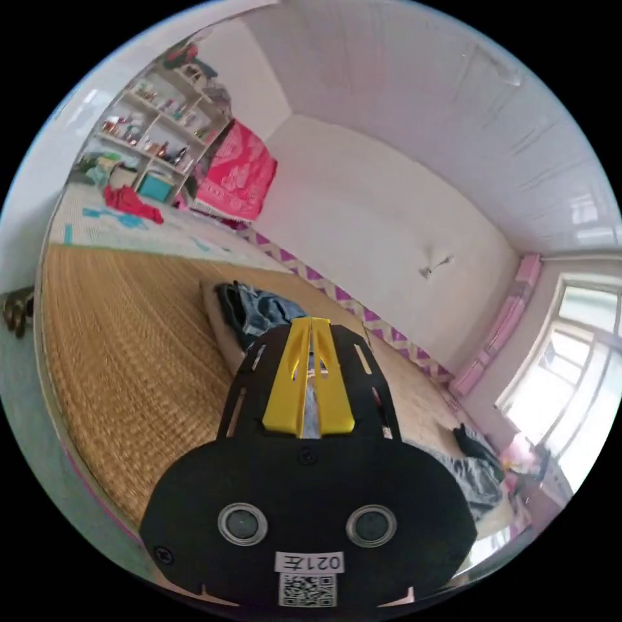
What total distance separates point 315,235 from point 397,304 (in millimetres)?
1561

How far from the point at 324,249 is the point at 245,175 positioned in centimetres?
159.3

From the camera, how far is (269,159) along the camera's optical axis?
2.14 m

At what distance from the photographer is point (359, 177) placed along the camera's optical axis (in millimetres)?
2149

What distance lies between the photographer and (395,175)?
6.659ft

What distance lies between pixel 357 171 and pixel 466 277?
7.439 ft

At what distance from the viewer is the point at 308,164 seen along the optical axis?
88.11 inches

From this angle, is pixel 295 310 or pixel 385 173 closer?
pixel 295 310

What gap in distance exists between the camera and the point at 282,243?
2582 millimetres

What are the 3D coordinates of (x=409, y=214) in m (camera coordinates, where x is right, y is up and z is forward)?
(1.388, 1.475, 2.149)

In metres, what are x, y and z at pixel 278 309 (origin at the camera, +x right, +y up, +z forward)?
(-0.119, 0.032, 0.640)

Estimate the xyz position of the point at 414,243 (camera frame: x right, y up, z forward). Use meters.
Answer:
(1.451, 1.058, 2.247)

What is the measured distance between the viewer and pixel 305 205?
240.3 cm

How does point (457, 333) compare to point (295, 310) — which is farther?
point (457, 333)

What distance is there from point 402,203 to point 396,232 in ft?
1.51

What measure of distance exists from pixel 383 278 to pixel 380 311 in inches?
18.93

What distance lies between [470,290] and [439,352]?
1.09 m

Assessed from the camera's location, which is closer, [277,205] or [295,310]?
[295,310]

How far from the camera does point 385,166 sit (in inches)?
79.48

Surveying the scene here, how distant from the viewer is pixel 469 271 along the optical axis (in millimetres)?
2119

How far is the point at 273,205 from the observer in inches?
97.77
